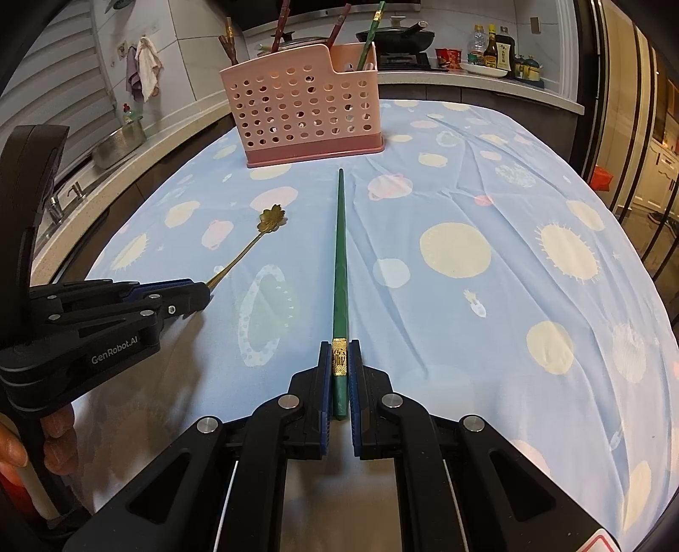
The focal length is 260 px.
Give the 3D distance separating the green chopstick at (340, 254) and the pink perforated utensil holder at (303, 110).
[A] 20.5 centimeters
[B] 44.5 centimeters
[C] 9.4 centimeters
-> A
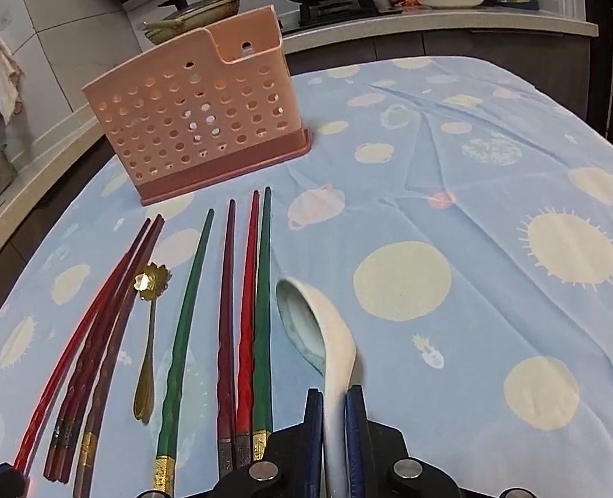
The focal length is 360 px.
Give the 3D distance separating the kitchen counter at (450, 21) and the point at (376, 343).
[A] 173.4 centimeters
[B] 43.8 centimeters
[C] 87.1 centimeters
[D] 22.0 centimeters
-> C
